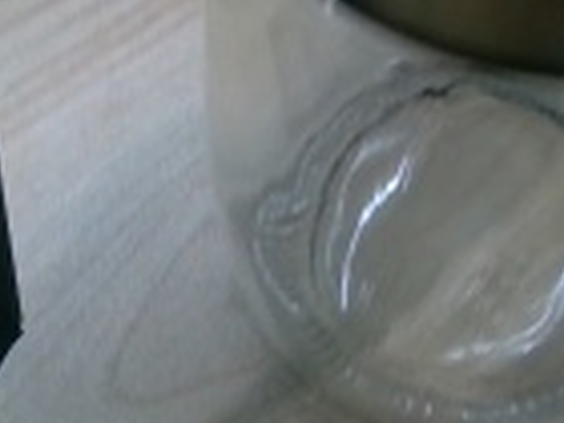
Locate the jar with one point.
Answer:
(501, 179)

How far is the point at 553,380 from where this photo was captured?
125 mm

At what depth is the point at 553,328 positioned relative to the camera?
128 millimetres

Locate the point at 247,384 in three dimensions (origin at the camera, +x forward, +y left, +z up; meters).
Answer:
(0.129, 0.005, -0.025)

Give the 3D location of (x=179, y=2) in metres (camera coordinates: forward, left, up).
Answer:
(0.159, 0.018, 0.038)

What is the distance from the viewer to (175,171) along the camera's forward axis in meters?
0.144

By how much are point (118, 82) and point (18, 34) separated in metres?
0.022

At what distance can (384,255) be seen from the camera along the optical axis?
13.5 cm

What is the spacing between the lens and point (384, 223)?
13.6cm

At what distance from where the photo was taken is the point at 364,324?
5.17 inches

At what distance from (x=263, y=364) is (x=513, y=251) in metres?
0.041

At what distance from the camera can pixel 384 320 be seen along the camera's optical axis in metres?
0.131

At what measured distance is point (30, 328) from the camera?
136mm

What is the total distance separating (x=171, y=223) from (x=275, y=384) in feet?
0.101

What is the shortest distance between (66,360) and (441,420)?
55mm
